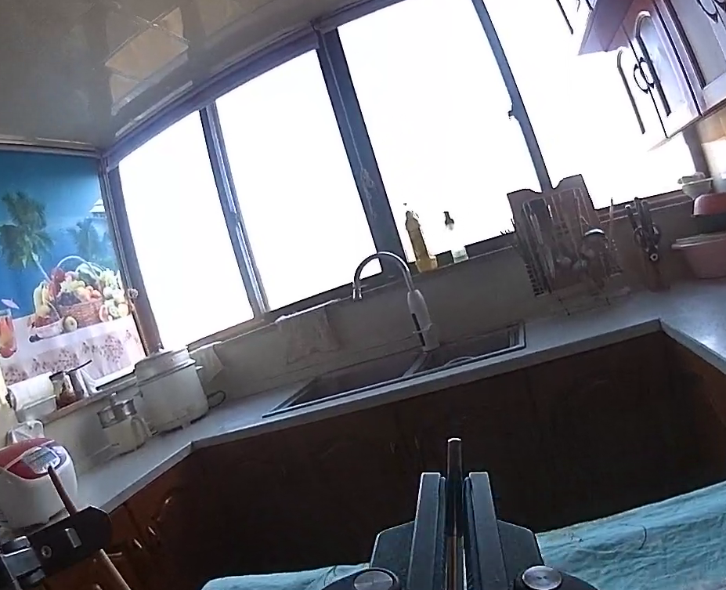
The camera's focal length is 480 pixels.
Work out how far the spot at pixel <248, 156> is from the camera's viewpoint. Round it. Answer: About 213 centimetres.
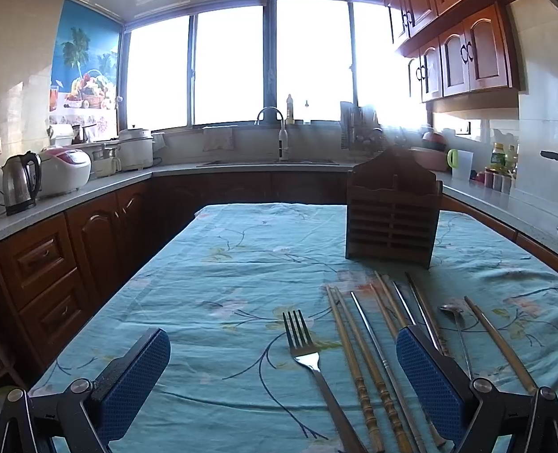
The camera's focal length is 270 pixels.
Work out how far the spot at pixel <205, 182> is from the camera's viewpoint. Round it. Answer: About 147 centimetres.
